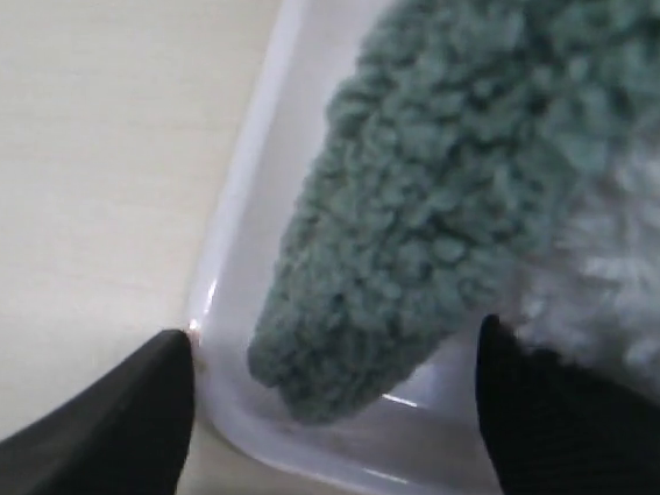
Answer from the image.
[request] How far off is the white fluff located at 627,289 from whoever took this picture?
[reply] roughly 75mm
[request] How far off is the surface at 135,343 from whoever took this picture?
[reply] roughly 141mm
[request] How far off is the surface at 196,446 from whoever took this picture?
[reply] roughly 136mm
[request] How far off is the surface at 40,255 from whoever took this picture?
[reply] roughly 146mm
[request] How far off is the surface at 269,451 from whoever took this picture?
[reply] roughly 136mm
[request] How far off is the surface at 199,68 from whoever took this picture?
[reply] roughly 160mm
